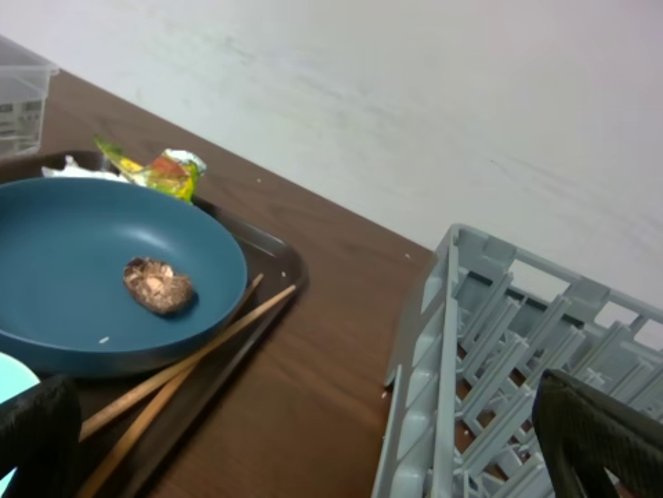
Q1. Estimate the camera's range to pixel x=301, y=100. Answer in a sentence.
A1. The z-distance from the camera to pixel x=301, y=100 is 61.8cm.

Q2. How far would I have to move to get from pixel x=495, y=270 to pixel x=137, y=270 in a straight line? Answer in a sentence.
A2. Measured point to point, pixel x=495, y=270 and pixel x=137, y=270 are 33.9cm apart.

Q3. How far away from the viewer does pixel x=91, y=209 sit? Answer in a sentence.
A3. The depth of pixel x=91, y=209 is 37.2cm.

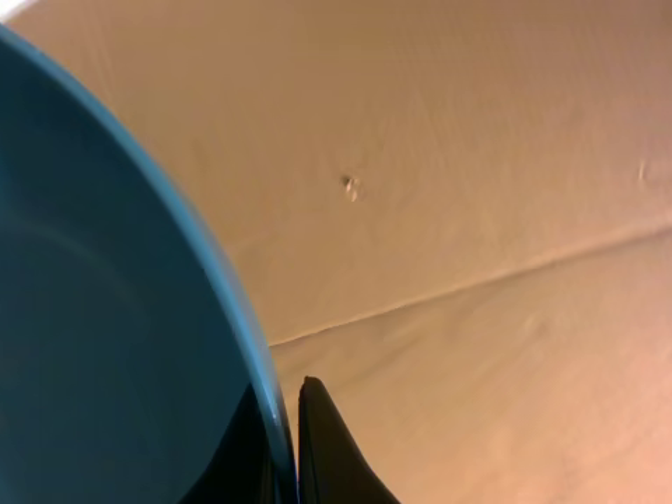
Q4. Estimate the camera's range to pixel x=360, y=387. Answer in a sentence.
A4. The z-distance from the camera to pixel x=360, y=387 is 41.2cm.

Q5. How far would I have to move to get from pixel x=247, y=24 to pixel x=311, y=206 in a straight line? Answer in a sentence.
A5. Measured point to point, pixel x=247, y=24 and pixel x=311, y=206 are 16.7cm apart.

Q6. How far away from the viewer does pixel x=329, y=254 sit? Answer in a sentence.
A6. The depth of pixel x=329, y=254 is 39.9cm.

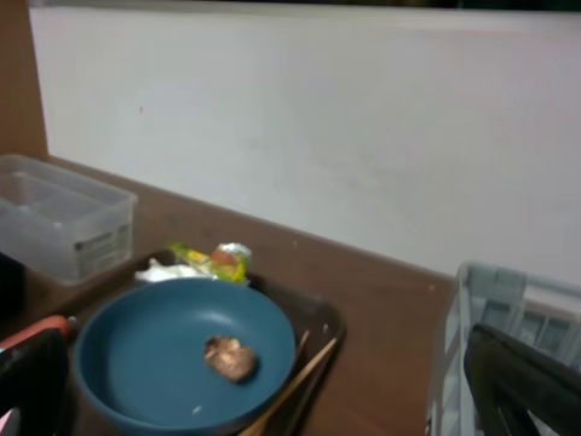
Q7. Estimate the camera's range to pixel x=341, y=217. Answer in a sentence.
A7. The z-distance from the camera to pixel x=341, y=217 is 68.6cm.

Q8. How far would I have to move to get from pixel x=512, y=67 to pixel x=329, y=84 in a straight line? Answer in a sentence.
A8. Measured point to point, pixel x=512, y=67 and pixel x=329, y=84 are 24.8cm apart.

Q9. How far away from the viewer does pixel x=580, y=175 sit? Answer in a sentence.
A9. The depth of pixel x=580, y=175 is 52.1cm.

